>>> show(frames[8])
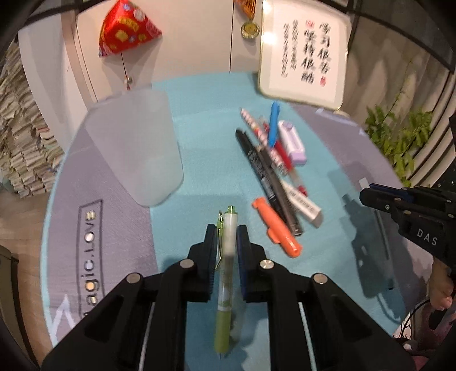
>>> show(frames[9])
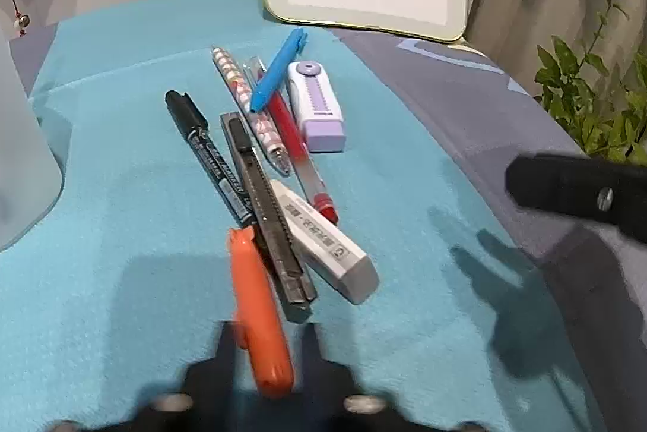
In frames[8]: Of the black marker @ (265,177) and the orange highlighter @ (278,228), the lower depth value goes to the orange highlighter.
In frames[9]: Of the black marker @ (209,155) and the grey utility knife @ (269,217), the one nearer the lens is the grey utility knife.
